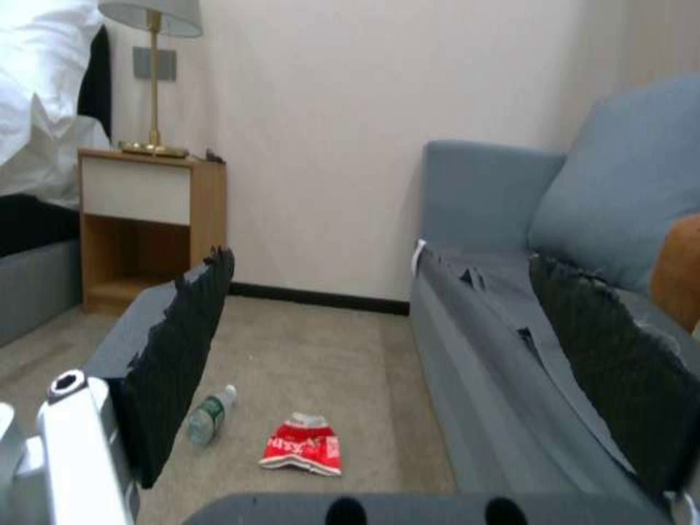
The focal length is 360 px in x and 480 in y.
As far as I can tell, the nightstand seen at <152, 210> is 48.0 inches from the camera.
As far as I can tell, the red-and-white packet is 30.7 inches from the camera.
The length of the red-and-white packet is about 6.2 inches.
